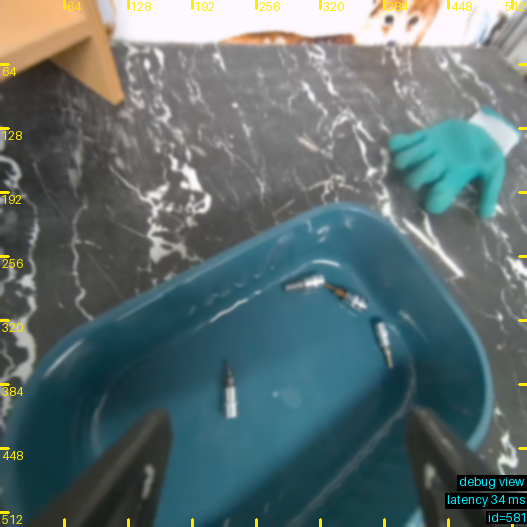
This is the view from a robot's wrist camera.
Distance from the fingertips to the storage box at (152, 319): 12 centimeters.
